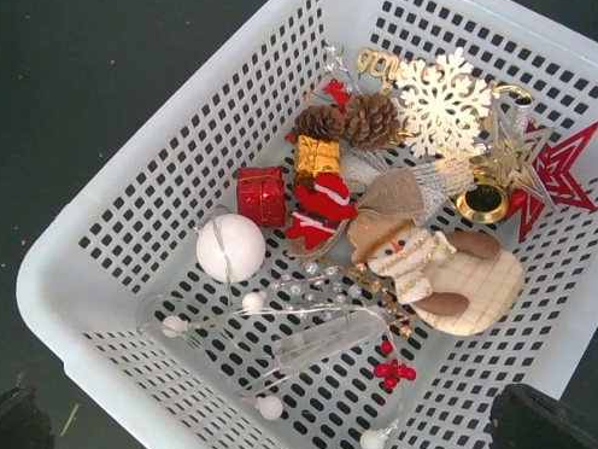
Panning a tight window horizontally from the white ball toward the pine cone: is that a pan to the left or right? right
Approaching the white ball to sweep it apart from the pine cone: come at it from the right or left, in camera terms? right
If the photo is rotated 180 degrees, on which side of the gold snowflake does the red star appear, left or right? left
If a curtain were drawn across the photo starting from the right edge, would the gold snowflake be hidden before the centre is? yes
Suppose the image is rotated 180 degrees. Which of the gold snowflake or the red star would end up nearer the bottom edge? the gold snowflake
